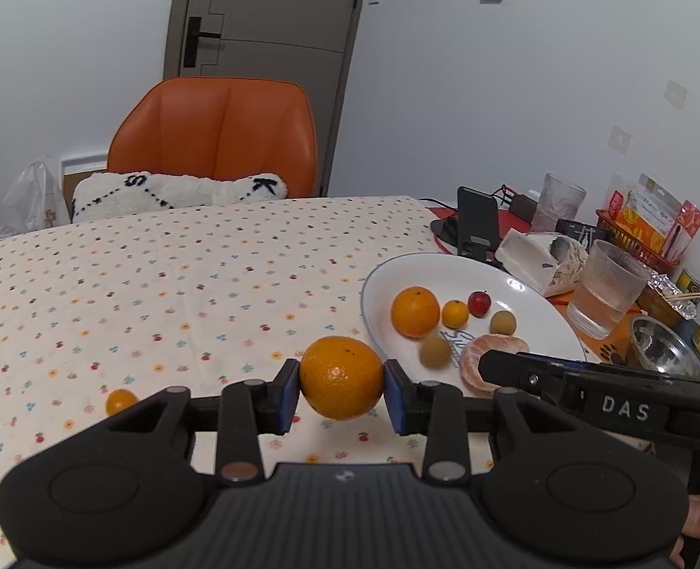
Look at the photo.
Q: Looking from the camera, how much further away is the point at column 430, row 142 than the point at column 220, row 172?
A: That's about 18.0 inches.
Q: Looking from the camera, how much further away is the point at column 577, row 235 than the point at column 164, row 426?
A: That's about 16.3 inches.
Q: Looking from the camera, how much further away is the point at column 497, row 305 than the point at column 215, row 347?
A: That's about 3.5 inches.
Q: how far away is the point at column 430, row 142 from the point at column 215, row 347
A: That's roughly 45.2 inches.
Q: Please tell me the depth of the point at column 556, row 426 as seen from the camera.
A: I'd estimate 2.9 inches.
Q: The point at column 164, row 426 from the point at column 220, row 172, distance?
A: Somewhere around 29.3 inches.
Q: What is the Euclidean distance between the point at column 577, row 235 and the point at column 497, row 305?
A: 11.2 inches or so.
